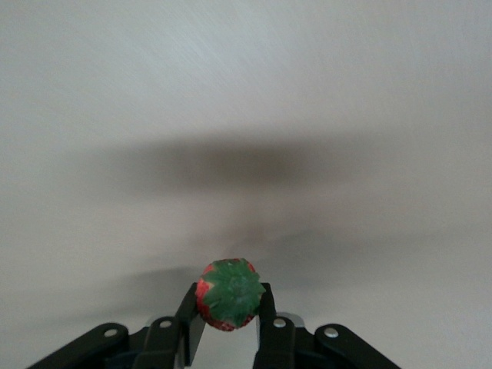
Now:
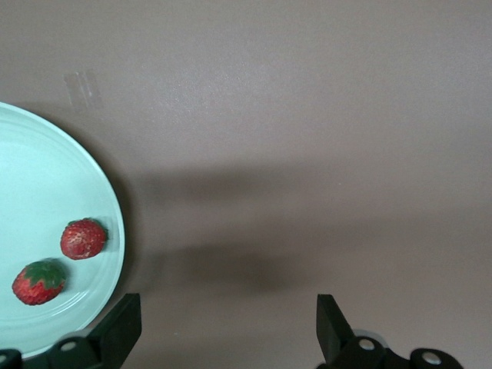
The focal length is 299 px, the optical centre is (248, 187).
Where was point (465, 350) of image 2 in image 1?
[472, 287]
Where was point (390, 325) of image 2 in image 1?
[343, 243]
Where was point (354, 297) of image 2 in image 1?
[273, 193]
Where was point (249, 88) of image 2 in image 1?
out of view
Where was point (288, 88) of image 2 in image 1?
out of view
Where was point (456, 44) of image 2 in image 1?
out of view
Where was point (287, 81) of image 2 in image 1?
out of view
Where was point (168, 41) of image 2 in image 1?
out of view
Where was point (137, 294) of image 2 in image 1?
on the gripper
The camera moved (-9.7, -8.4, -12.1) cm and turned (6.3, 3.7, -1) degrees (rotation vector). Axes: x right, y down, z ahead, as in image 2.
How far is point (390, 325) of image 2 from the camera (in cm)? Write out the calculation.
Match in image 1: (343, 243)
Lens distortion: small
Corrected for the turn = (343, 243) rotated by (-6.3, -3.7, 1) degrees = (323, 278)
Shift in x = 323 - 390 = -67 px
Pixels from centre = 323 - 248 = 75 px
Depth = (focal length * move right - pixels from centre * move ahead) / shift = (299 * (-9.7) - 75 * (-12.1)) / (-67) = (-2900.3 - (-907.5)) / (-67) = -1992.8 / (-67) = 29.7 cm
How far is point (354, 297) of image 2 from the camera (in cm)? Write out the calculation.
Match in image 1: (273, 193)
Lens distortion: small
Corrected for the turn = (273, 193) rotated by (-6.3, -3.7, 1) degrees = (253, 226)
Shift in x = 253 - 354 = -101 px
Pixels from centre = 253 - 248 = 5 px
Depth = (focal length * move right - pixels from centre * move ahead) / shift = (299 * (-9.7) - 5 * (-12.1)) / (-101) = (-2900.3 - (-60.5)) / (-101) = -2839.8 / (-101) = 28.1 cm
